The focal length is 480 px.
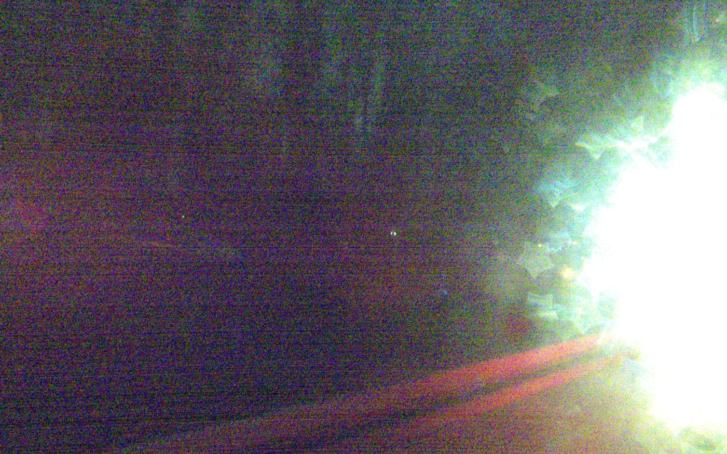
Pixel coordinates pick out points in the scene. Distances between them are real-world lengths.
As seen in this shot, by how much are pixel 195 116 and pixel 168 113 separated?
0.77m

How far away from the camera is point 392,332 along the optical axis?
2521cm

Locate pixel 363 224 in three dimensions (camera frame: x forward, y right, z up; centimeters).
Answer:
(604, 1, 3)

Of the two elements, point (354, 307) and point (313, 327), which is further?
point (313, 327)

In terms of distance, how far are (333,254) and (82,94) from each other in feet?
9.24

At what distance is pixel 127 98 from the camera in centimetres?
422

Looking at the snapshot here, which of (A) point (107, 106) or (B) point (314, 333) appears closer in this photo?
(A) point (107, 106)

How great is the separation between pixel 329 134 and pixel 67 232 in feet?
10.7

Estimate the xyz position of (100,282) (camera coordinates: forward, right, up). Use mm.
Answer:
(5174, -2788, -576)

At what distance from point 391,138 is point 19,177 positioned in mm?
4129

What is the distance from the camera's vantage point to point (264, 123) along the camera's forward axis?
5.15 m

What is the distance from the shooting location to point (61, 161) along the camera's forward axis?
512 centimetres

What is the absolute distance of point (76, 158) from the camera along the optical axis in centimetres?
468

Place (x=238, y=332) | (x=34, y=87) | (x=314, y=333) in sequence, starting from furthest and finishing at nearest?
(x=314, y=333) > (x=238, y=332) > (x=34, y=87)

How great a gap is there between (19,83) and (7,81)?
0.32 feet

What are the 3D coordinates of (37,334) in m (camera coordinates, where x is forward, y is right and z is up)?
(5.19, -3.47, -1.11)

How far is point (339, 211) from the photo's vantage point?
5.48 meters

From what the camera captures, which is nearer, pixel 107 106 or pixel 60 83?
pixel 60 83

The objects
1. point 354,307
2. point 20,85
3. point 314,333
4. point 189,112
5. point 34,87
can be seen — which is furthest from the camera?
point 314,333

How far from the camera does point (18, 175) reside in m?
3.96

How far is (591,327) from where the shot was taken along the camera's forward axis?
29.7 ft

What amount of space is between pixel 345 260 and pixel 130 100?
2.51 m

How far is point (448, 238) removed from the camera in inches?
253
